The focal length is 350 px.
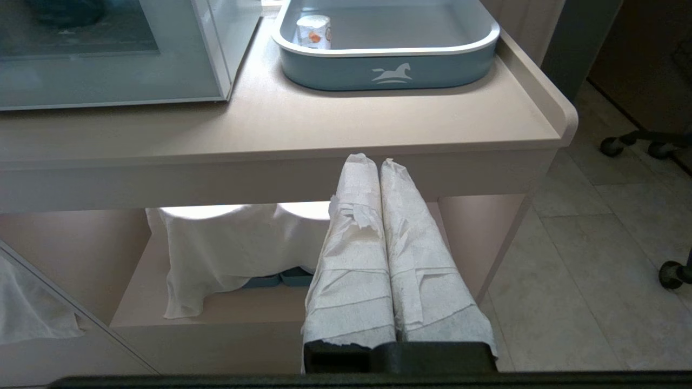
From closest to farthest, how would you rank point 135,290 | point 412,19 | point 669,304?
point 412,19 < point 135,290 < point 669,304

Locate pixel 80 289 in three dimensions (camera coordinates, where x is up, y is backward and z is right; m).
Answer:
(-0.191, -0.706, -0.538)

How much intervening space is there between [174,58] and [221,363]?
32.28 inches

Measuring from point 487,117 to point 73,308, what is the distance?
2.796 ft

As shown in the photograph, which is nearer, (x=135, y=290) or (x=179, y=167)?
(x=179, y=167)

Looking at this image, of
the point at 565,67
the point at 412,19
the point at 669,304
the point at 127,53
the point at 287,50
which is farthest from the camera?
the point at 565,67

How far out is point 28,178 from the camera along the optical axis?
44.1cm

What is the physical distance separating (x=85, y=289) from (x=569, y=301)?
1392 millimetres

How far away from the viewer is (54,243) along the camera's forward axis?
2.123ft

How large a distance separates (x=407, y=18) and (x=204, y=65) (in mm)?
431

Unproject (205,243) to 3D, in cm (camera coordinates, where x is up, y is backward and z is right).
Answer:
(-9.8, -71.1, -28.8)

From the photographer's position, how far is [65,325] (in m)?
0.773

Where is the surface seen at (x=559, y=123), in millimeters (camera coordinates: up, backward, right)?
(85, -418, 254)

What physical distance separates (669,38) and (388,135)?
1886mm

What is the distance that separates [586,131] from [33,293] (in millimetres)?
2228

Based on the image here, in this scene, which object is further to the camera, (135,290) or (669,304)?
(669,304)

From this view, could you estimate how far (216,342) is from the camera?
842mm

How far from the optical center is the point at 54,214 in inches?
25.57

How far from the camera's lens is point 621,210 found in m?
1.445

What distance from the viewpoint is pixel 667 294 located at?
1.209 meters

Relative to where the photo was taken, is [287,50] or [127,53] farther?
[287,50]

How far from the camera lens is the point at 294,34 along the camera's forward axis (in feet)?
1.938

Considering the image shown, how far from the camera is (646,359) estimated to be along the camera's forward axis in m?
1.074
